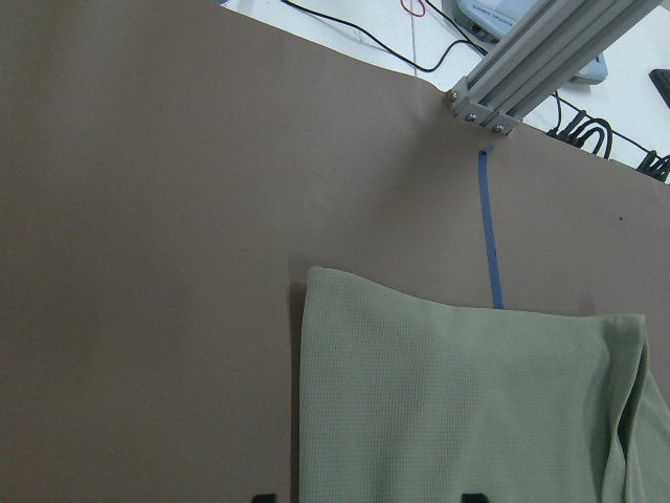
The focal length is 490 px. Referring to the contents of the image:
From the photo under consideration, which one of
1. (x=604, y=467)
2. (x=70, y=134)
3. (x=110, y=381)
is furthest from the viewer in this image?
(x=604, y=467)

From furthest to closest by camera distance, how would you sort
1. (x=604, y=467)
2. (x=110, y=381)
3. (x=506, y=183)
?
(x=506, y=183) > (x=604, y=467) > (x=110, y=381)

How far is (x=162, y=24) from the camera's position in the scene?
0.355 meters

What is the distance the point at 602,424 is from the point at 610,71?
2.373 ft

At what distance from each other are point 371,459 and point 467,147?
11.45 inches

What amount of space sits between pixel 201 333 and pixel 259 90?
0.634 feet

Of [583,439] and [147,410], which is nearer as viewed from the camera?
[147,410]

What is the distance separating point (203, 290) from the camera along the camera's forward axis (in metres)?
0.291

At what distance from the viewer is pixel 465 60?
0.692 metres

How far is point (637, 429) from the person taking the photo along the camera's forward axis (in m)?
0.398

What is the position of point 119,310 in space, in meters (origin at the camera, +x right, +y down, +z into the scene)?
(-0.118, 0.031, 0.266)

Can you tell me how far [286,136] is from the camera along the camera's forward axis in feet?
1.193

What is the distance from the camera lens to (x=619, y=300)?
45.9cm

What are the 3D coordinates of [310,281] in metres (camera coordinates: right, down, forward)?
(-0.016, 0.018, 0.317)

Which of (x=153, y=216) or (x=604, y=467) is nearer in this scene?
(x=153, y=216)

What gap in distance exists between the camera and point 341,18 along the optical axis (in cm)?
61.3

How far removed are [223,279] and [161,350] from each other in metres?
0.056

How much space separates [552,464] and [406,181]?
0.236 m

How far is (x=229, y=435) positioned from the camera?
265mm

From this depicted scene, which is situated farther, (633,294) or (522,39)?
(633,294)

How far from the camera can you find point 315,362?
0.301 metres

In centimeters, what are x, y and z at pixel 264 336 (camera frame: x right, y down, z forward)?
(-4.3, 5.0, 29.6)

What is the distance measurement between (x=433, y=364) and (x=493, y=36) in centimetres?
57.0
